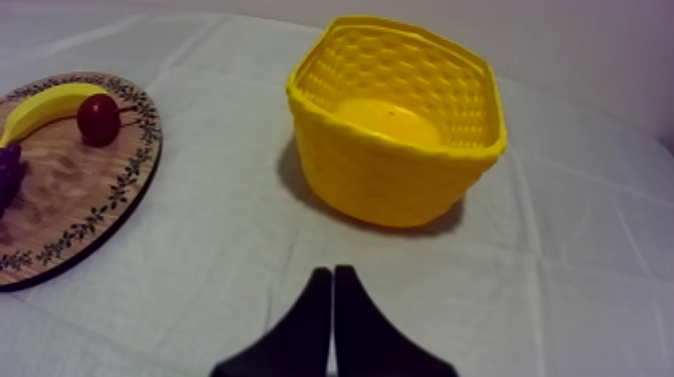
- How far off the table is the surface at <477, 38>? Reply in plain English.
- Its height is 4.9 cm.
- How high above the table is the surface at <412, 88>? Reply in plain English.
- It's 3.5 cm up.
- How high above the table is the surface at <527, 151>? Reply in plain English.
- Its height is 0.0 cm.
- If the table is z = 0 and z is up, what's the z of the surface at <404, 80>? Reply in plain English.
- It's 4.1 cm up.
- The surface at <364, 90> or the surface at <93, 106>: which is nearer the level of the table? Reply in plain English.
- It's the surface at <364, 90>.
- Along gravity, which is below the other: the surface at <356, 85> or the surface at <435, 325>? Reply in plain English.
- The surface at <435, 325> is lower.
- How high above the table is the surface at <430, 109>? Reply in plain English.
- Its height is 2.0 cm.
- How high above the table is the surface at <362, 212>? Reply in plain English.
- Its height is 2.0 cm.
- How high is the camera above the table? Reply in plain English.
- It's 26.2 cm up.
